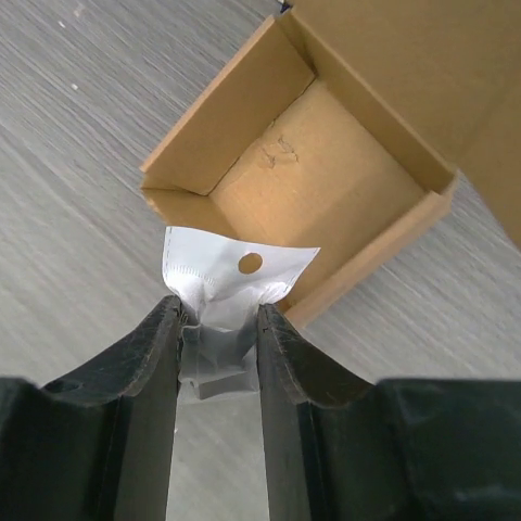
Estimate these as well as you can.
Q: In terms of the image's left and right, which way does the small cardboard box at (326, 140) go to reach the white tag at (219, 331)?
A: left
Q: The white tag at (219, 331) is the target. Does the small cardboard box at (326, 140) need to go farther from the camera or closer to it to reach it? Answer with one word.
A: closer
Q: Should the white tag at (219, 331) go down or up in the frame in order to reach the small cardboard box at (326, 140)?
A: up
